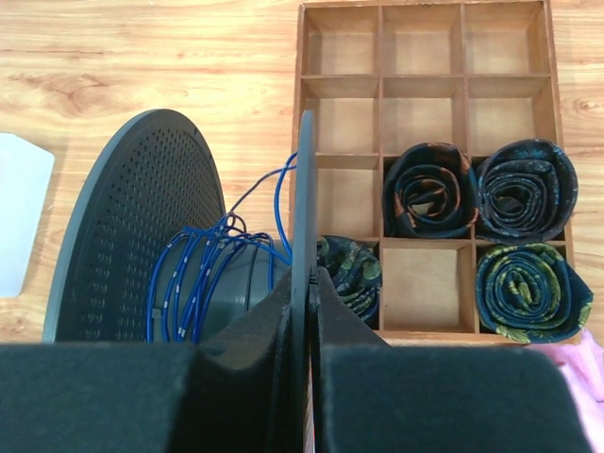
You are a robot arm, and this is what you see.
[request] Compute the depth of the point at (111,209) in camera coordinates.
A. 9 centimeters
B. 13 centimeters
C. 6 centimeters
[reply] B.
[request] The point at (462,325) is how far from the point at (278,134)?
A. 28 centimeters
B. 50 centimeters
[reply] A.
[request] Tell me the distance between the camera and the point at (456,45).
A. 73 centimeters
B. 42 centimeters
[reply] B.
